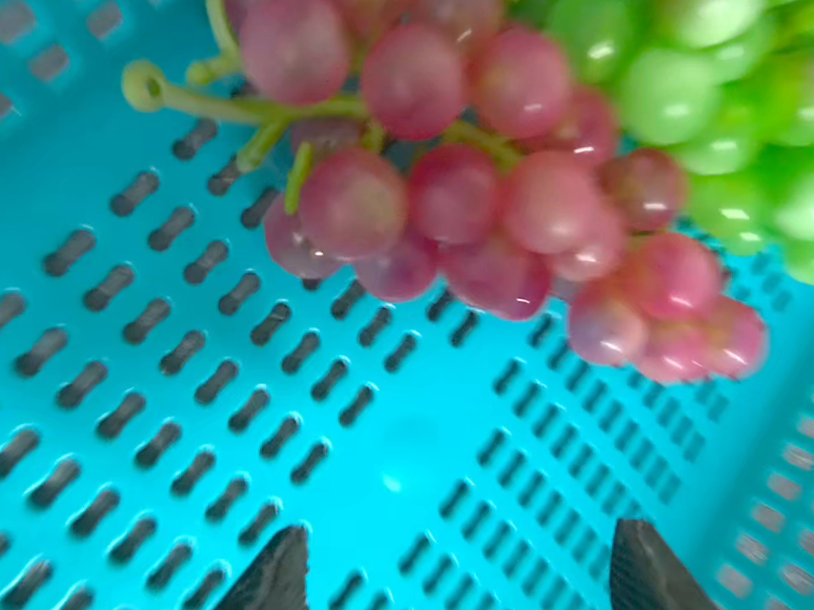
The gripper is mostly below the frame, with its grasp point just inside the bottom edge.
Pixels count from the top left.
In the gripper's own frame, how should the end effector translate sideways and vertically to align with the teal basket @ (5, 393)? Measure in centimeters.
left: 8.1 centimeters, then up: 2.1 centimeters
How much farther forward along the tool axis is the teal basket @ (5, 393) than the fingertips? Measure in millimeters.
17 millimeters
